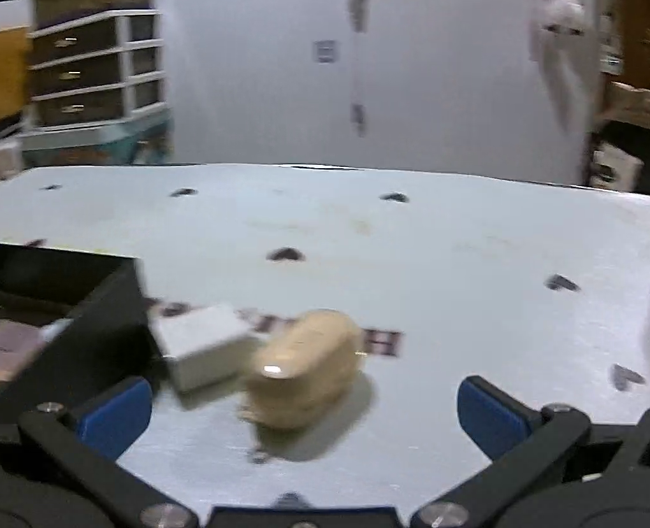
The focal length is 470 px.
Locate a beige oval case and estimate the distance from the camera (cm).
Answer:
(305, 372), 22.0 cm

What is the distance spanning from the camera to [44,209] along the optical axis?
548mm

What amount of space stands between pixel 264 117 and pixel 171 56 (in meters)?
0.333

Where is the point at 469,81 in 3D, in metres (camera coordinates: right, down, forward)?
(0.348, -0.435, 1.040)

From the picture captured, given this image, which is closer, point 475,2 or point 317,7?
point 475,2

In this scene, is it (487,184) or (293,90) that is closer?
(487,184)

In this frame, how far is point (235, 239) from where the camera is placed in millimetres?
442

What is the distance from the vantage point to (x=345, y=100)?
1.144 metres

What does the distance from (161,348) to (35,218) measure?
39.5 cm

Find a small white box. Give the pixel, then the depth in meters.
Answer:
(206, 344), 0.256 meters

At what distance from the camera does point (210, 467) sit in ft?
0.698

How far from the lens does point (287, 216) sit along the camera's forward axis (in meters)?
0.484

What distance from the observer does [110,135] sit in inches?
40.90

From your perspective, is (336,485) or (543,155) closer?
(336,485)

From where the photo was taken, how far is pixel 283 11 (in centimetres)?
107.1

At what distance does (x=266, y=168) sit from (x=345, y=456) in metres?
0.482

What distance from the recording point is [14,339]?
273 mm

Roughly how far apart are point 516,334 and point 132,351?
243 mm

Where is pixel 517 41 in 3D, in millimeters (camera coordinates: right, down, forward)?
(454, -519, 962)
